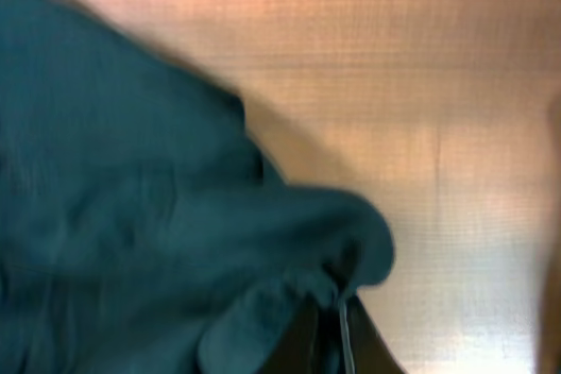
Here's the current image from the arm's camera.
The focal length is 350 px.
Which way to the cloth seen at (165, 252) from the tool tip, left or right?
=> Left.
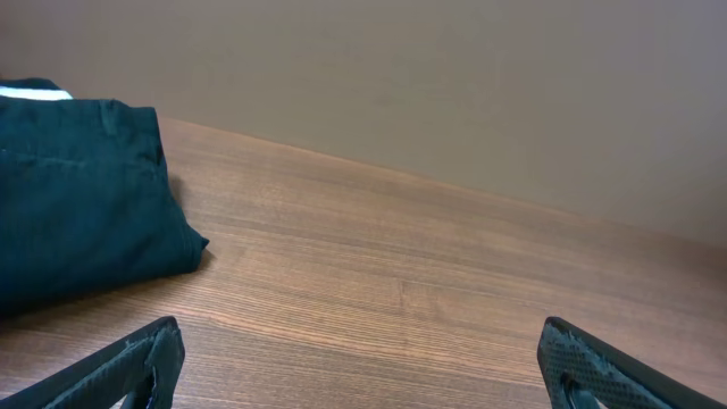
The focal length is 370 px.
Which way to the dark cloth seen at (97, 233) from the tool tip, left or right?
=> Left.
